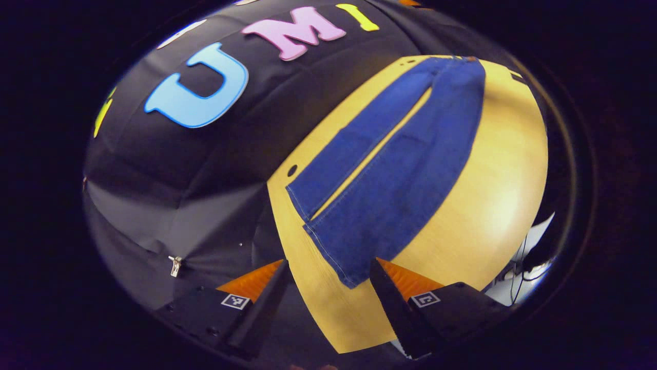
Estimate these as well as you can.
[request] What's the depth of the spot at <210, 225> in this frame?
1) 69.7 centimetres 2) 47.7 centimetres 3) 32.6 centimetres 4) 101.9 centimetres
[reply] 2)
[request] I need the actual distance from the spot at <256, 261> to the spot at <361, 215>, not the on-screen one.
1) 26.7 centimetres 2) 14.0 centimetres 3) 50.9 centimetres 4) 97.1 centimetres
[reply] 3)
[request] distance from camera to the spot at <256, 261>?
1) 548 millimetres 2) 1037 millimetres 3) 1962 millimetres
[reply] 1)
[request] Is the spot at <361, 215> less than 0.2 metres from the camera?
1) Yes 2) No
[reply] 2)
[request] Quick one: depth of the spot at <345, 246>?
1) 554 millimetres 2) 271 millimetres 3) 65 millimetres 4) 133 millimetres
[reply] 2)
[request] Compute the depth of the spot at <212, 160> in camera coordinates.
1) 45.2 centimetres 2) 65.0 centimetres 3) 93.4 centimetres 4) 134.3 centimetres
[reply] 1)
